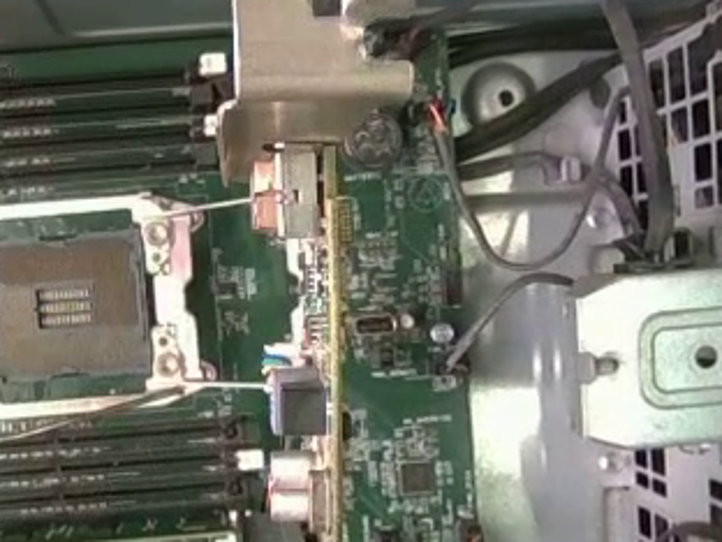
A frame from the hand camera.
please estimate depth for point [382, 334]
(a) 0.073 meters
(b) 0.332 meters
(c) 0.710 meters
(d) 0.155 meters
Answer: b
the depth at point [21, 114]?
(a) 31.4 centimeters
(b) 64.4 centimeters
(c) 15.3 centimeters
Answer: a
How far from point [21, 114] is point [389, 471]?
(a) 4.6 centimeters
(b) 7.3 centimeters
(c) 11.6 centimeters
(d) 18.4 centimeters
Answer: d
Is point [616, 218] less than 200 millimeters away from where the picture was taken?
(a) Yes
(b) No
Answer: b
